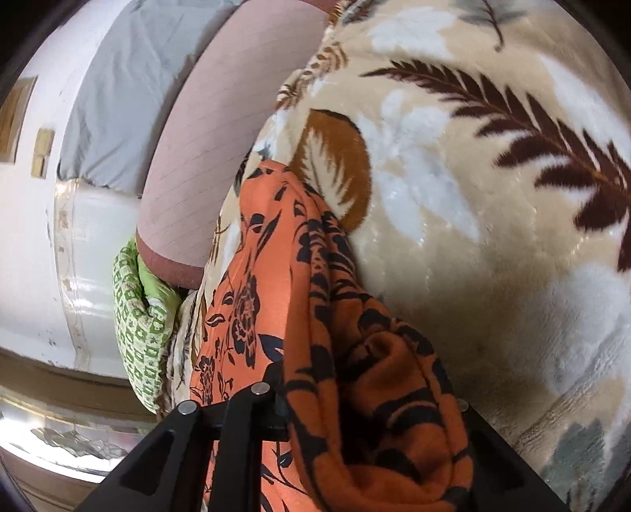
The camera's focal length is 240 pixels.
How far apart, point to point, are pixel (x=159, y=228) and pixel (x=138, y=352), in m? 0.331
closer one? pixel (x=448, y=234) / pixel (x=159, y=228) pixel (x=448, y=234)
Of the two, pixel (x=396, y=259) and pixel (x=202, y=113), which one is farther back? pixel (x=202, y=113)
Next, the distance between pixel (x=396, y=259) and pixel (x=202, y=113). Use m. 0.455
